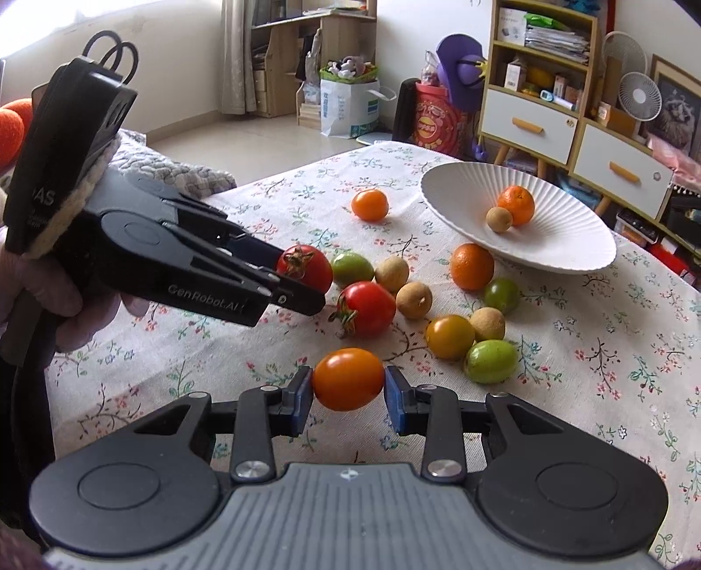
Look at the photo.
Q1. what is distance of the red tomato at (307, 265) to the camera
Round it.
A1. approximately 20 cm

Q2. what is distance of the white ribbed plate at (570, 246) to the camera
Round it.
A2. approximately 27 cm

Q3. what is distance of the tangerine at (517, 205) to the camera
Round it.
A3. approximately 29 cm

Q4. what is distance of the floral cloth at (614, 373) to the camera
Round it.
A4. approximately 18 cm

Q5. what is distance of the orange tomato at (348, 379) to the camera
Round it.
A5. approximately 13 cm

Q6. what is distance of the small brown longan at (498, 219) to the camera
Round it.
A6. approximately 29 cm

